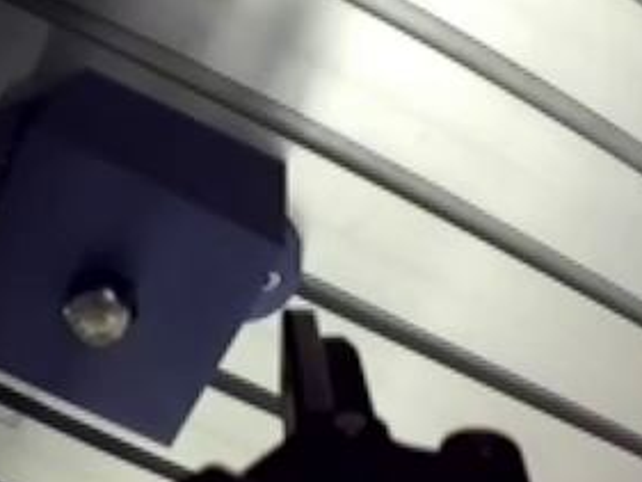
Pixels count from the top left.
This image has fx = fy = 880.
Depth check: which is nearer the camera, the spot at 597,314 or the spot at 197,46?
the spot at 197,46
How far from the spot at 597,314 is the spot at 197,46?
approximately 0.177 metres
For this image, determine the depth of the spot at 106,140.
approximately 0.232 metres
